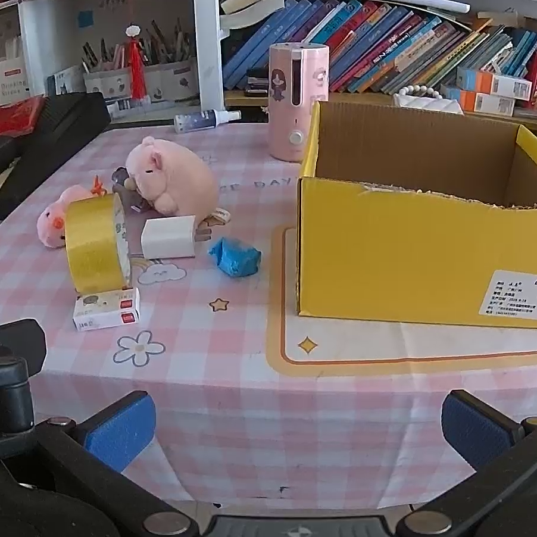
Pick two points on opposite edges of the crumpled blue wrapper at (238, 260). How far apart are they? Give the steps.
Physical span ≈ 5.0 cm
Edges: (208, 248), (258, 268)
Span in the image = √((258 - 208)² + (268 - 248)²) = 54 px
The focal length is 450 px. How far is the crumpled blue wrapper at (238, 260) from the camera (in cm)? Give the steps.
Depth = focal length × physical span / span in the image = 450 × 5.0 / 54 = 41.7 cm
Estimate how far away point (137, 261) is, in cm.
41.6
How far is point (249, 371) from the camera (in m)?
0.312
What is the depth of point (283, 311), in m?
0.362
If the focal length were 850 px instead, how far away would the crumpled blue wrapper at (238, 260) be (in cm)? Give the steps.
Depth = focal length × physical span / span in the image = 850 × 5.0 / 54 = 78.7 cm
